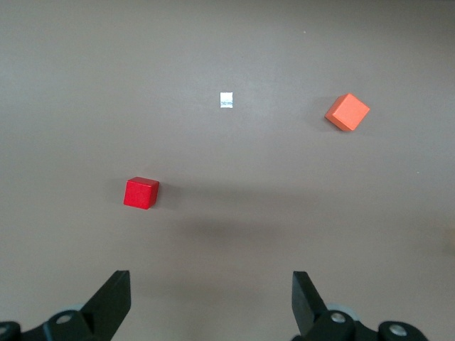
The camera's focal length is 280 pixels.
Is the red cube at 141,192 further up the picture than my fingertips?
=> yes
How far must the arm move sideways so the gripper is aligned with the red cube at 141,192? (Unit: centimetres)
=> left 16.0
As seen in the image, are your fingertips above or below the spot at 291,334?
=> above
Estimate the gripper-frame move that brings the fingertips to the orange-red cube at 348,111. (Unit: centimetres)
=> right 22.2, then up 14.4, then forward 34.3
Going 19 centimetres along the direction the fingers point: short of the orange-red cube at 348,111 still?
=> yes
